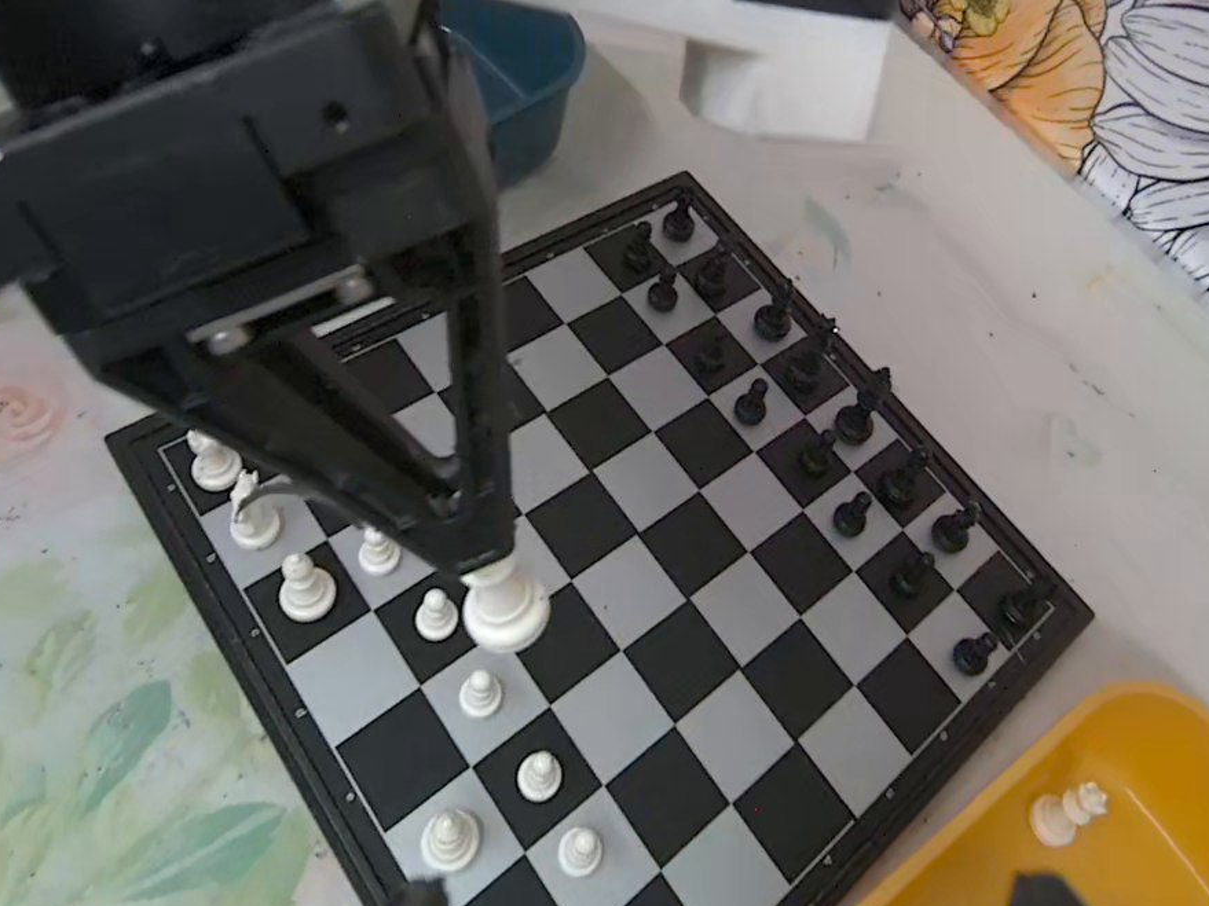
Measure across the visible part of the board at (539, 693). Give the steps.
Physical span ≈ 31.7 cm
Opposite edges: (317, 820), (953, 460)
Span in the image = √((953 − 317)² + (820 − 460)²) = 731 px
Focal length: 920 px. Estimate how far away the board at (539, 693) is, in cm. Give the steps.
Depth = focal length × physical span ÷ span in the image = 920 × 31.7 ÷ 731 = 39.9 cm
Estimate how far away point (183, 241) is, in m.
0.112
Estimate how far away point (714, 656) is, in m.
0.391
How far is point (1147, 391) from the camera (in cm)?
56.4
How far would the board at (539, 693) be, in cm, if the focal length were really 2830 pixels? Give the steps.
Depth = focal length × physical span ÷ span in the image = 2830 × 31.7 ÷ 731 = 122.7 cm
